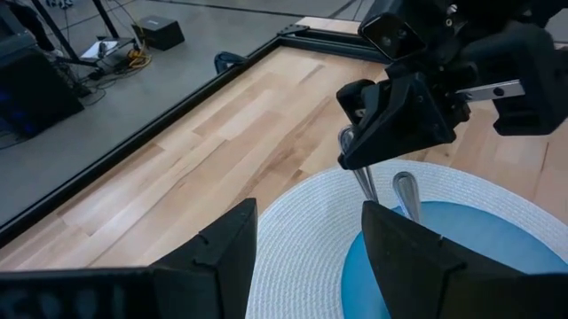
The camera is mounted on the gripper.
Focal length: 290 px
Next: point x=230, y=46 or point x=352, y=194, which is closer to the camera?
Point x=352, y=194.
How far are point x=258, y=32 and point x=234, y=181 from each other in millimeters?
2883 millimetres.
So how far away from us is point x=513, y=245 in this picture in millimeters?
288 millimetres.
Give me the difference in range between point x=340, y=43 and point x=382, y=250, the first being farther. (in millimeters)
544 millimetres.
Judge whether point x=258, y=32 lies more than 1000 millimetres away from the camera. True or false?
True.
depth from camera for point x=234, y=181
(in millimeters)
409 millimetres.
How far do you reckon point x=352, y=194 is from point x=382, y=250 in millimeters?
281 millimetres.
